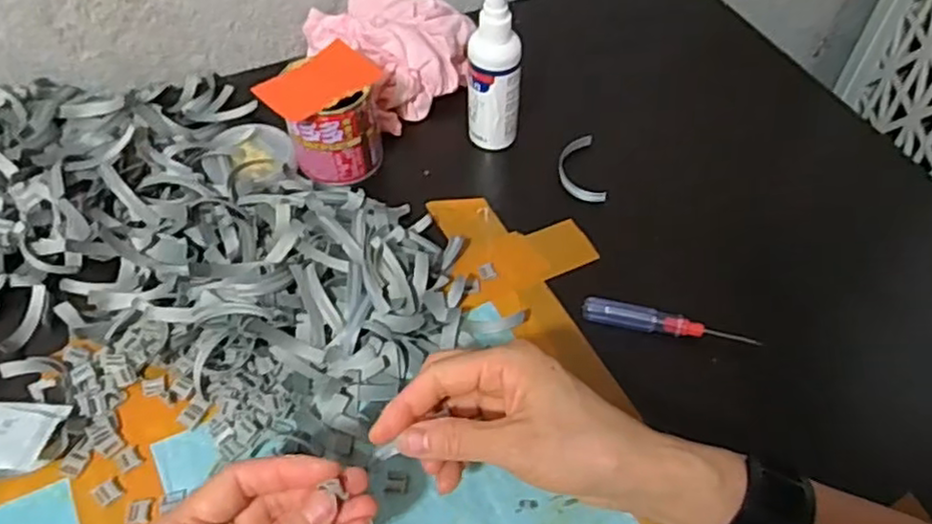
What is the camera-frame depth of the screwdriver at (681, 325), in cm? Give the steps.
Opposite edges: (581, 307), (761, 343)
Physical size across the line of sight: about 12.6 cm
Size in pixels = sqrt((761 - 581)^2 + (343 - 307)^2) = 184 px
Focal length: about 670 px
Depth = focal length * physical size / size in pixels = 670 * 12.6 / 184 = 45.9 cm
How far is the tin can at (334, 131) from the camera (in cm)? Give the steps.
Opposite edges: (338, 100), (357, 186)
Physical size across the line of sight: about 6.5 cm
Size in pixels = sqrt((357 - 338)^2 + (186 - 100)^2) = 88 px
Depth = focal length * physical size / size in pixels = 670 * 6.5 / 88 = 49.5 cm
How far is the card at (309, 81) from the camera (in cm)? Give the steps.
Opposite edges: (271, 111), (367, 57)
Physical size across the line of sight: about 7.7 cm
Size in pixels = sqrt((367 - 271)^2 + (111 - 57)^2) = 110 px
Depth = focal length * physical size / size in pixels = 670 * 7.7 / 110 = 46.9 cm
